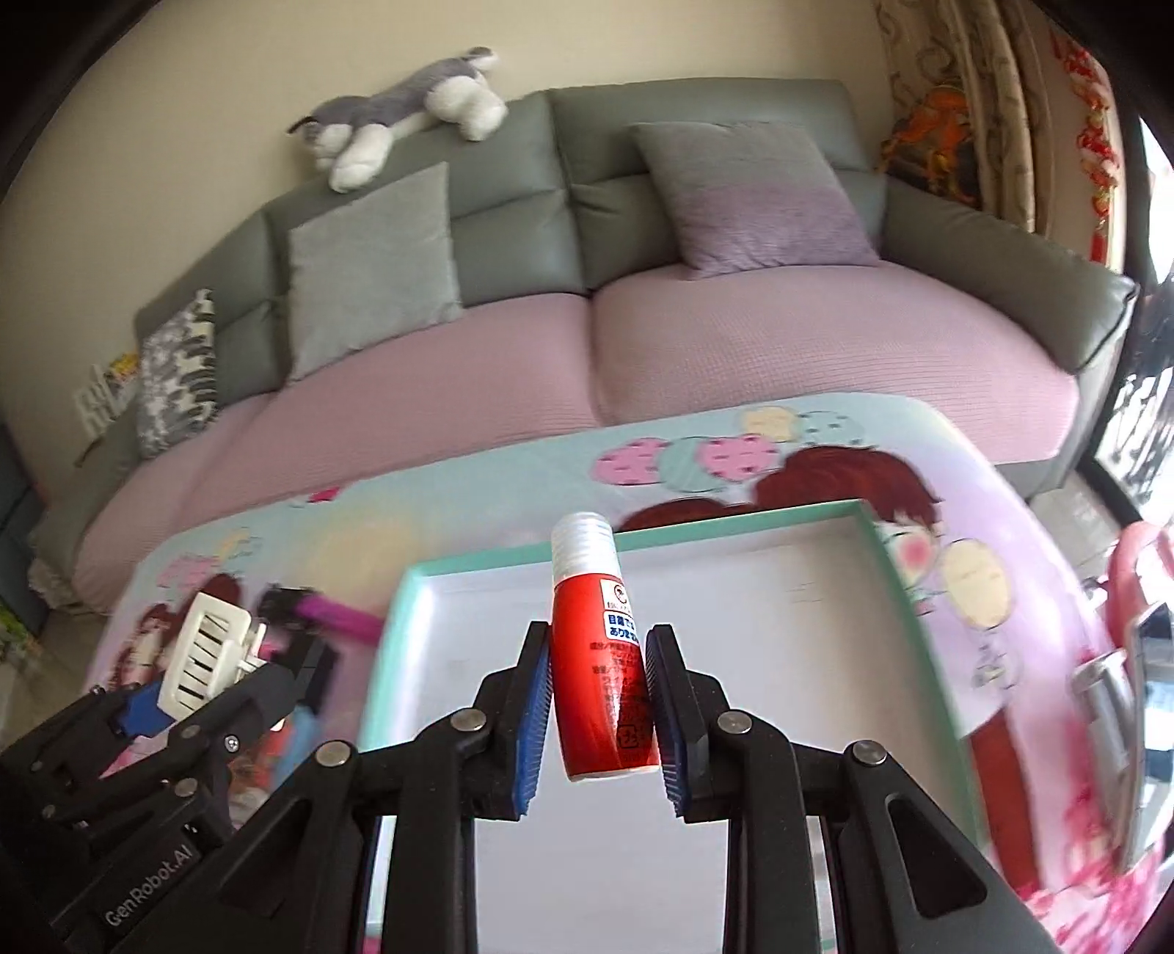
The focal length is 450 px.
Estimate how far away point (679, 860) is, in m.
0.16
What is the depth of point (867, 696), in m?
0.19
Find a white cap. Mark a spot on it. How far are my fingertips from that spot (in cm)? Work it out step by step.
Where the fingertips would meet: pixel (598, 642), depth ≈ 12.9 cm
White cap: pixel (586, 547), depth ≈ 12.6 cm
Ahead = object depth − fingertip depth = 12.6 − 12.9 = -0.3 cm
Right of the fingertips ≈ -0.3 cm
Down from the fingertips ≈ -2.8 cm
Distance = √(ahead² + right² + down²) = √((-0.3)² + (-0.3)² + (-2.8)²) = 2.8 cm
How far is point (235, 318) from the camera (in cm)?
83.9
